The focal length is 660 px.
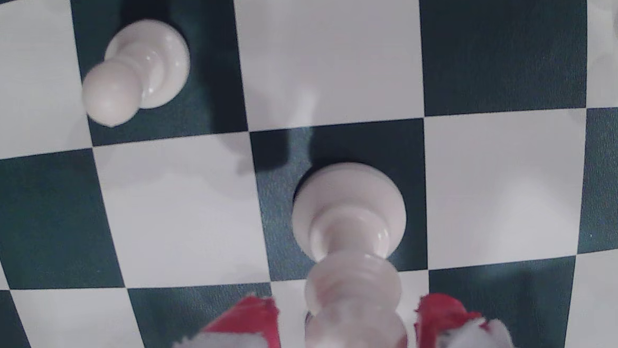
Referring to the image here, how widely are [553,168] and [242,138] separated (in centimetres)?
6.9

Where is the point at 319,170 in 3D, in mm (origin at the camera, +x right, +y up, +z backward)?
(2, 1, -142)

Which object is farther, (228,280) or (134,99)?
(228,280)

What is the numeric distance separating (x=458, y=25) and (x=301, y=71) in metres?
0.034

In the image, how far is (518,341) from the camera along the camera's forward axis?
0.158 metres

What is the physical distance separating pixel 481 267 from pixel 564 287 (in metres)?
0.024

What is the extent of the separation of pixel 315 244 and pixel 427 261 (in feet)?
0.107

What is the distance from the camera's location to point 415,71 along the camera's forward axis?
0.435 feet

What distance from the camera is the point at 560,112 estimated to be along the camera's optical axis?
0.134 metres

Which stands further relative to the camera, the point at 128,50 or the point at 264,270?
the point at 264,270

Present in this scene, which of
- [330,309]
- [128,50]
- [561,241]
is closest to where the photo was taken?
[330,309]

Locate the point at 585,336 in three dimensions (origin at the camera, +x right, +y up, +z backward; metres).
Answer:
(0.073, -0.043, -0.157)

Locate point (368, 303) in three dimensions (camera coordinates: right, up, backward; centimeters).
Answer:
(0.9, -2.0, -10.1)

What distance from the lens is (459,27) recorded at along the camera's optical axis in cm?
12.9

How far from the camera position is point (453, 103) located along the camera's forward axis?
13.5 centimetres

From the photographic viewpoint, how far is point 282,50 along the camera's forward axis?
0.132 meters

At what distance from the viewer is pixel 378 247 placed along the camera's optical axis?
12.9 cm

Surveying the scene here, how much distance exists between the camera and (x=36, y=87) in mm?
137

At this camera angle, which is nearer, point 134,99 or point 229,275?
point 134,99

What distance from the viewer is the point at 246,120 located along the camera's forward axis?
0.138 m

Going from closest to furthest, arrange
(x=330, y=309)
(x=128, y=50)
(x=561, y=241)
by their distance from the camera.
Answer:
1. (x=330, y=309)
2. (x=128, y=50)
3. (x=561, y=241)

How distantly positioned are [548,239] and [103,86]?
105 millimetres

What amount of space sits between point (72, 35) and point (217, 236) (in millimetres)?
58
